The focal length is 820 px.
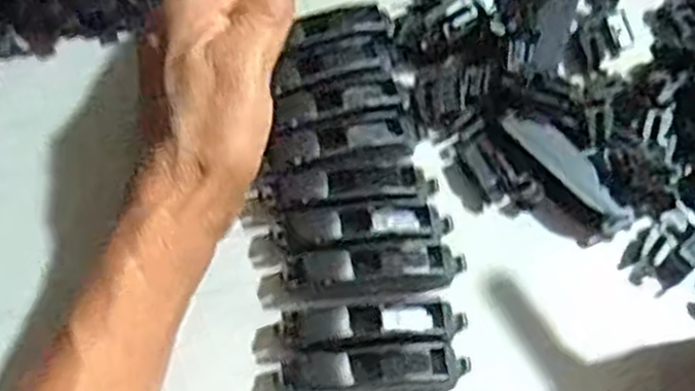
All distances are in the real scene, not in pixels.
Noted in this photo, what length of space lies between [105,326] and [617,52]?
0.265m

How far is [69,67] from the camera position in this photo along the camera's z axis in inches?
15.23

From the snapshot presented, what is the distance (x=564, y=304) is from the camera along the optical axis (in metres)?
0.346

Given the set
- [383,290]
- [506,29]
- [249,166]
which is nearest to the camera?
[249,166]

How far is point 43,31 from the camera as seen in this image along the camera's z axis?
1.238ft

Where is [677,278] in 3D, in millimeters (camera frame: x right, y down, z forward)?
(139, 35, 343)

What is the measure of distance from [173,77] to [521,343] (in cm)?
17.5

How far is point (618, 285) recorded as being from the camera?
34.7 centimetres

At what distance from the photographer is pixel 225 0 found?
30.9 centimetres

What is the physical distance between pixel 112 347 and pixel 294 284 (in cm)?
8.4

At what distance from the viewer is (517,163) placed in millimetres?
358

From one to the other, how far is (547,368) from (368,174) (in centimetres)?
11.0

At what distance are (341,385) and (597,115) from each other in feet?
0.527

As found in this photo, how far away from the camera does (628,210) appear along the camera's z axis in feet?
1.124

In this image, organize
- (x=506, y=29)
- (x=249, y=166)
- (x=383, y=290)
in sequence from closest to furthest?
(x=249, y=166), (x=383, y=290), (x=506, y=29)

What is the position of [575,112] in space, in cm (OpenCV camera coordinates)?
(10.0, -3.6, 35.9)

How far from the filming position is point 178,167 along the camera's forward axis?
0.941 feet

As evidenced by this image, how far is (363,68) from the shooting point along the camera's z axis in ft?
1.225

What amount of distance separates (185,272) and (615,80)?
0.221 m

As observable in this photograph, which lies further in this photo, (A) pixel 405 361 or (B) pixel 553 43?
(B) pixel 553 43

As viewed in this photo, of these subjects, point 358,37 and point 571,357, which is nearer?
point 571,357

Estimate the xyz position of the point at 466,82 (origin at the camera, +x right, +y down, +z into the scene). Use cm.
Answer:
(5.4, -5.1, 37.1)
